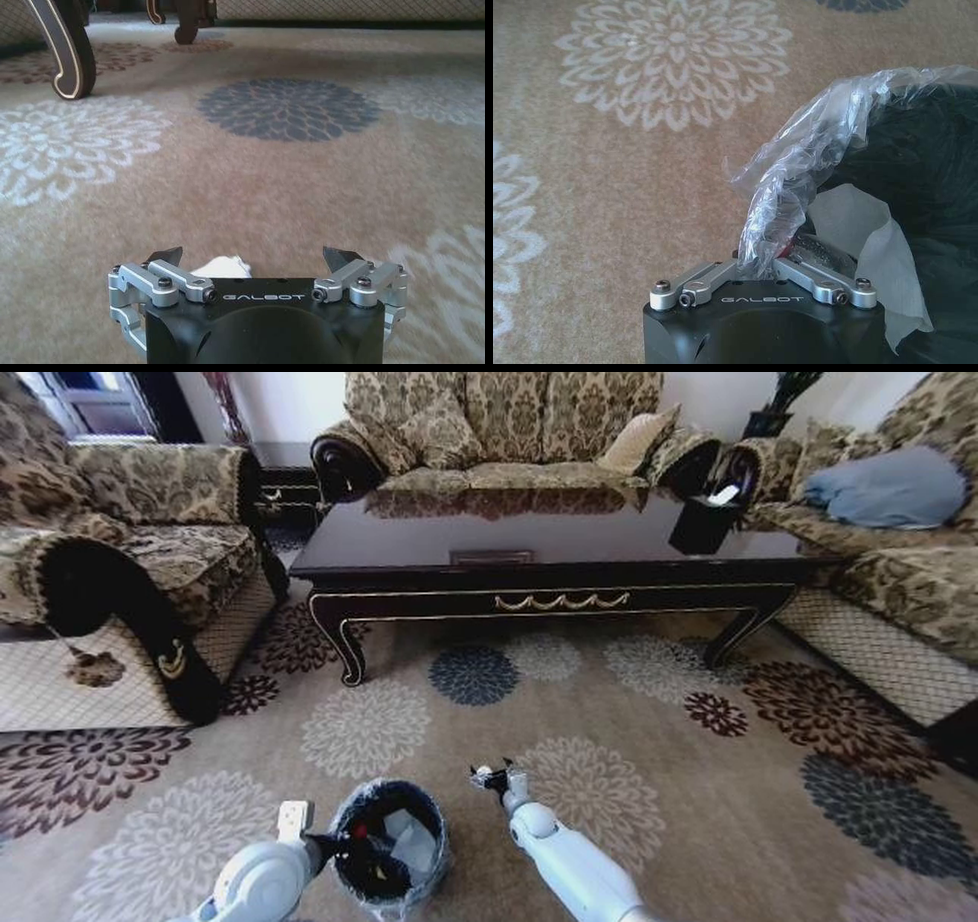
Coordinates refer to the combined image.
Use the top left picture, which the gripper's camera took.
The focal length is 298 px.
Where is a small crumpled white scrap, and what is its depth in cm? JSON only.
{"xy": [222, 265], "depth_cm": 25.3}
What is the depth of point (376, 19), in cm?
140.8
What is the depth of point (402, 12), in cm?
136.0
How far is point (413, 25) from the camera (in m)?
1.410
